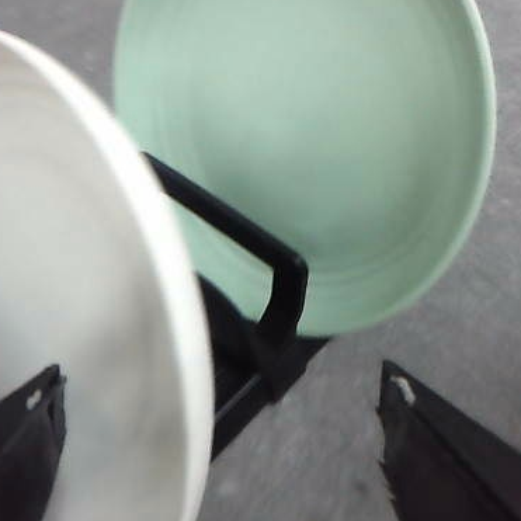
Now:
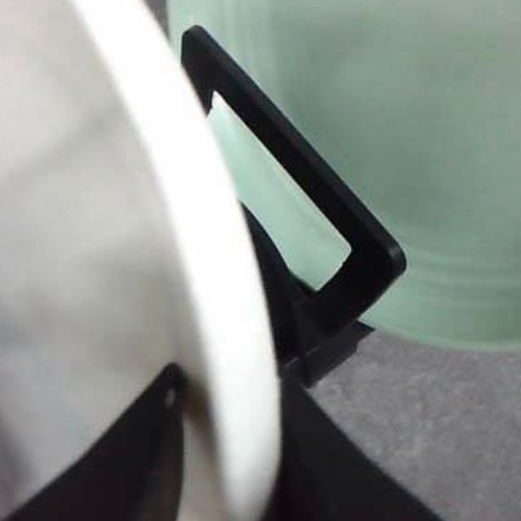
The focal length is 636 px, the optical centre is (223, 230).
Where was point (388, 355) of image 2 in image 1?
[334, 367]
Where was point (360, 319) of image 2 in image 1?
[298, 330]
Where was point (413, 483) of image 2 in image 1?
[372, 457]
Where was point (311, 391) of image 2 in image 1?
[278, 406]
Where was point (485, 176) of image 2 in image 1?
[351, 206]
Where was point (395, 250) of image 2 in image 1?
[298, 260]
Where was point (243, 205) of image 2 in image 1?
[200, 274]
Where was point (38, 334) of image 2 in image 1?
[62, 346]
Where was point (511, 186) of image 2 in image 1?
[368, 206]
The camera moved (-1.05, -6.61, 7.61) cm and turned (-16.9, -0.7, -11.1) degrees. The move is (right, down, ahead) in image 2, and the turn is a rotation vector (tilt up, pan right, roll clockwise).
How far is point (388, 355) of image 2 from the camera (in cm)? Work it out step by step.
Same point in image 1: (334, 367)
Lens distortion: small
Corrected for the turn = (334, 367) rotated by (16.9, 0.7, 11.1) degrees = (329, 198)
Shift in y = 198 - 355 = -157 px
Pixels from centre = 198 - 230 = -32 px
Depth = (focal length · move down - pixels from centre · move ahead) / shift = (636 · (-6.61) - (-32) · 7.61) / (-157) = (-4203.96 - (-243.52)) / (-157) = -3960.44 / (-157) = 25.2 cm
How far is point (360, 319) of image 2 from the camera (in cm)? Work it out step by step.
Same point in image 1: (298, 330)
Lens distortion: small
Corrected for the turn = (298, 330) rotated by (16.9, 0.7, 11.1) degrees = (303, 156)
Shift in y = 156 - 319 = -163 px
Pixels from centre = 156 - 230 = -74 px
Depth = (focal length · move down - pixels from centre · move ahead) / shift = (636 · (-6.61) - (-74) · 7.61) / (-163) = (-4203.96 - (-563.14)) / (-163) = -3640.82 / (-163) = 22.3 cm
